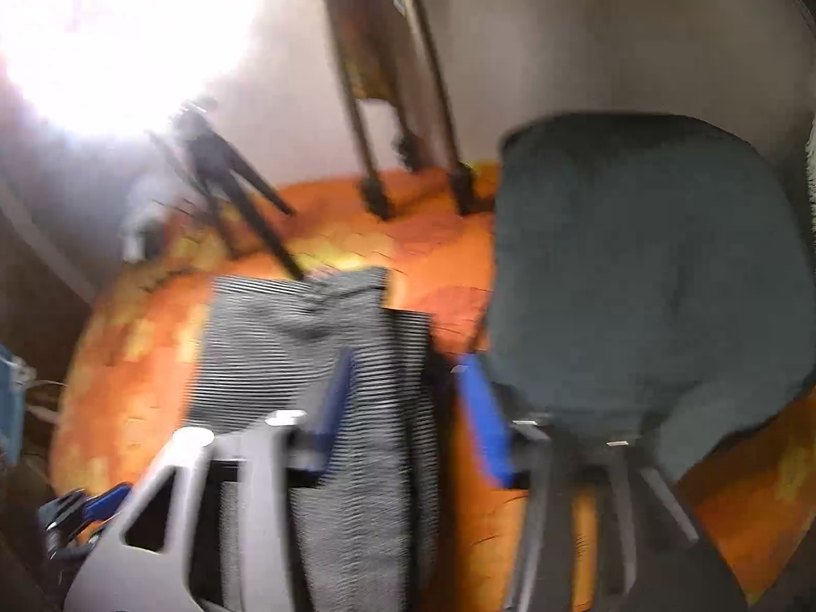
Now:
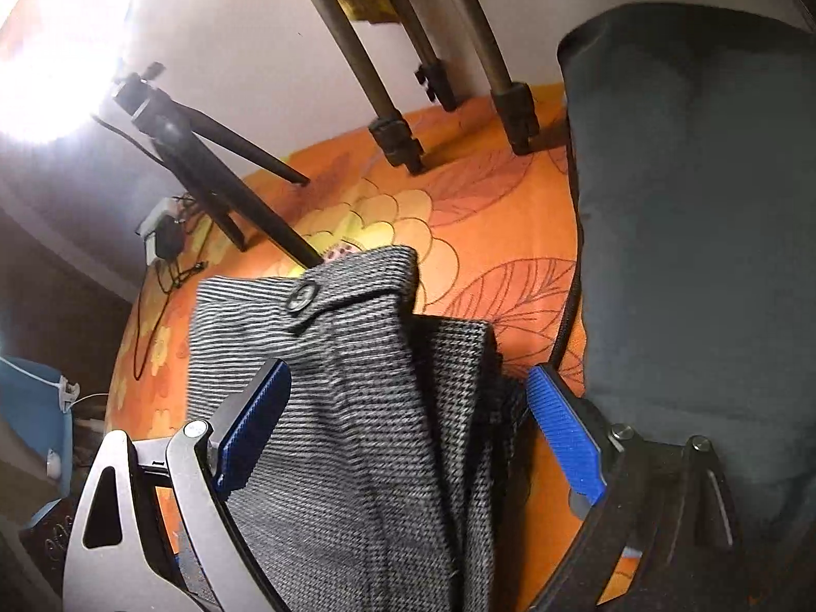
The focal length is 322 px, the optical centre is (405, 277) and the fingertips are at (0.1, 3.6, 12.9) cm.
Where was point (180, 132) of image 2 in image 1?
[218, 160]
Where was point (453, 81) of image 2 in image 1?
[420, 152]
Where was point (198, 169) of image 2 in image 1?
[226, 191]
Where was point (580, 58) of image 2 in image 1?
[515, 152]
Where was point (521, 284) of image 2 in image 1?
[451, 303]
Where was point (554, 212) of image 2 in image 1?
[478, 257]
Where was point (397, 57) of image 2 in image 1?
[382, 128]
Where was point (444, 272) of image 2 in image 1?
[399, 291]
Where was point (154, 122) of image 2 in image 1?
[203, 148]
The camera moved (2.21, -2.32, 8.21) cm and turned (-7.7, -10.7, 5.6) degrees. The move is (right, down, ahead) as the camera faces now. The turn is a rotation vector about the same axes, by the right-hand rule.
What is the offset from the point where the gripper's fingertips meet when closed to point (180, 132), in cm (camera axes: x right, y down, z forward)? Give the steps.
In image 1: (218, 160)
Lens distortion: too large to triangulate
Depth ≈ 16.2 cm
Right of the camera ≈ -15.2 cm
Down from the camera ≈ -9.8 cm
Offset = (right, down, depth) − fingertips = (-15.2, -9.8, 16.2) − (0.1, 3.6, 12.9) = (-15.3, -13.4, 3.3) cm
Is that point where the fingertips would close? no
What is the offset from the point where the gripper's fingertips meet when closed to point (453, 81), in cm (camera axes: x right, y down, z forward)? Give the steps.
In image 1: (420, 152)
Lens distortion: too large to triangulate
Depth ≈ 24.9 cm
Right of the camera ≈ 4.4 cm
Down from the camera ≈ -17.7 cm
Offset = (right, down, depth) − fingertips = (4.4, -17.7, 24.9) − (0.1, 3.6, 12.9) = (4.3, -21.3, 12.0) cm
Is that point where the fingertips would close? no
